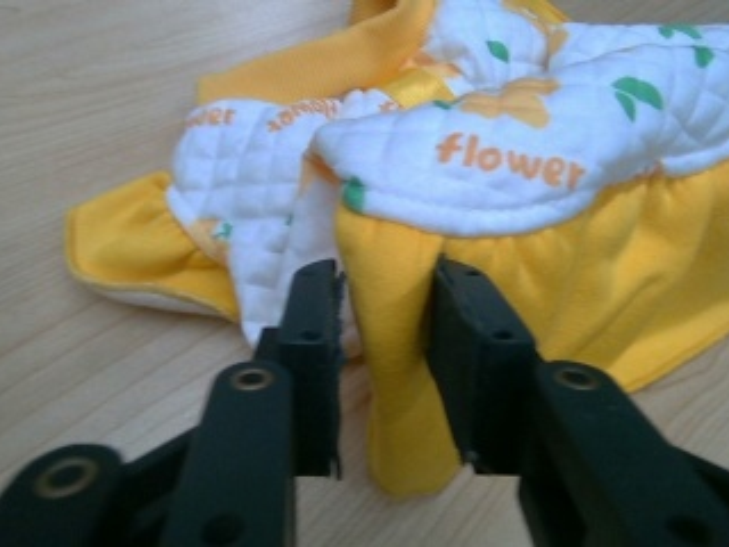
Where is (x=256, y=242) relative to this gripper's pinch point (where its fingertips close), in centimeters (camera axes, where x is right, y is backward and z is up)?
(-3.4, -2.8, 1.6)

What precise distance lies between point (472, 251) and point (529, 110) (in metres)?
0.035

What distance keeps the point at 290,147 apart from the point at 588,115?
0.082 metres

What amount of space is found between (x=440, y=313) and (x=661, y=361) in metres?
0.112

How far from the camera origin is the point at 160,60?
0.682 feet

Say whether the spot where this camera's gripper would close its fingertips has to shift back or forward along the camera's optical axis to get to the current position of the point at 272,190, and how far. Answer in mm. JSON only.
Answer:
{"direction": "forward", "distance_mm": 33}

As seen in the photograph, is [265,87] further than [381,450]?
Yes

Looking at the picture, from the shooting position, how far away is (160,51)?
0.211 meters

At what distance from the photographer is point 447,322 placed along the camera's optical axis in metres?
0.090

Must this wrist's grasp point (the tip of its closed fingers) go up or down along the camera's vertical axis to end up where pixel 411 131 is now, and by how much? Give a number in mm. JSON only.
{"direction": "up", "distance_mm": 38}

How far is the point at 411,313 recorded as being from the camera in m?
0.099

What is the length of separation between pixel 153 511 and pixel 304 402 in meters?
0.025

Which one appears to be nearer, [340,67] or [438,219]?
[438,219]

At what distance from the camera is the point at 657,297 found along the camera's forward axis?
0.143 meters

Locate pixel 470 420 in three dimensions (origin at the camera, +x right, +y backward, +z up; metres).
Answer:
(0.017, -0.079, -0.023)

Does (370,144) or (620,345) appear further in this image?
(620,345)

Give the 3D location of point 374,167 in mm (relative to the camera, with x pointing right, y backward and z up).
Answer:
(2, -103, 22)

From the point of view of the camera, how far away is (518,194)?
0.103 metres

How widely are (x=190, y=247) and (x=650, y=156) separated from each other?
0.129 metres

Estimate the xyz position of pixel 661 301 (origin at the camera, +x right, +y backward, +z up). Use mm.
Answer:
(87, -150, -8)

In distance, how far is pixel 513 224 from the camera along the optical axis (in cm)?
10.4

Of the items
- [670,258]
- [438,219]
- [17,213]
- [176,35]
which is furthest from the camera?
[176,35]

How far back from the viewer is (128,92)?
0.646 feet

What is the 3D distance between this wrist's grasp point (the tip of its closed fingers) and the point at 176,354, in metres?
0.073

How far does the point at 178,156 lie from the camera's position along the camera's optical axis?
0.532 feet

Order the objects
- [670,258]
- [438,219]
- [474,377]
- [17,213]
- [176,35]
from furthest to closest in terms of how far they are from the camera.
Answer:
1. [176,35]
2. [17,213]
3. [670,258]
4. [438,219]
5. [474,377]
